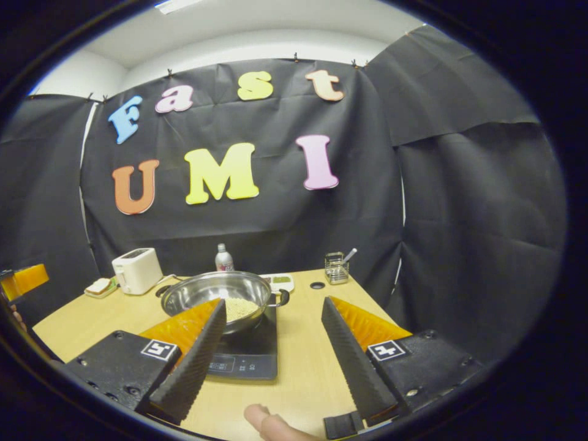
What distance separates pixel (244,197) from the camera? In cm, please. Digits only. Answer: 91.3
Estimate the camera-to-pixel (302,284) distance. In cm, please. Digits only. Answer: 68.4
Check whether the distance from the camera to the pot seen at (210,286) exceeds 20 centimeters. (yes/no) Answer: Yes
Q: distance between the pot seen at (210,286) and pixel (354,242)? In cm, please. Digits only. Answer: 71.0
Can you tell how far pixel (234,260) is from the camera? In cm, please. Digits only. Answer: 91.0
